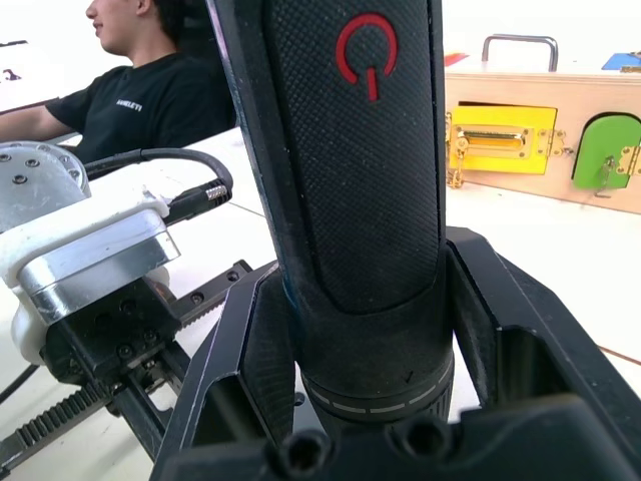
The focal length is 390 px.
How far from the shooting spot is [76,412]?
13.7cm

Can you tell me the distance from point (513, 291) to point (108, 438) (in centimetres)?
21.7

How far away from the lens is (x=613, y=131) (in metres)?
0.316

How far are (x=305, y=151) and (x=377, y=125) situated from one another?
0.038ft

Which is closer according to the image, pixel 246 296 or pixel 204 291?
pixel 246 296

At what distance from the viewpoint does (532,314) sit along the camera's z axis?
2.42 inches

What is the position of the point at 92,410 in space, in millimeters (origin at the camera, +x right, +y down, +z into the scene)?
(-84, 63, 142)

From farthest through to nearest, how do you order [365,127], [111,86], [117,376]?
[111,86], [117,376], [365,127]

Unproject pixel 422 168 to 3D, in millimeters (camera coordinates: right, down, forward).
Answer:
(17, -11, 65)

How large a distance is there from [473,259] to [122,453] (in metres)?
0.204

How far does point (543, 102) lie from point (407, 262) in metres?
0.351

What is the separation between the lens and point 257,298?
0.250 ft

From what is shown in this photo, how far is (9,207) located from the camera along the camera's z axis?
15.0cm

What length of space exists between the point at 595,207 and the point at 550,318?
0.380 metres

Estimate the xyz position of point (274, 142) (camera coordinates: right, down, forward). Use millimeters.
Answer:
(-7, -15, 61)

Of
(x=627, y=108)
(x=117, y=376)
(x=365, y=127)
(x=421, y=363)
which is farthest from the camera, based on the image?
(x=627, y=108)

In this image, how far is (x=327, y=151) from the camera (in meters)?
0.061

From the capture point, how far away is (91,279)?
0.339ft

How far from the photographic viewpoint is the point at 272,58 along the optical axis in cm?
5.6

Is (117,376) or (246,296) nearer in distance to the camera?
(246,296)

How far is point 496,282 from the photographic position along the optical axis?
0.219 feet

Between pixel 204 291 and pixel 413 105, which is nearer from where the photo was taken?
pixel 413 105
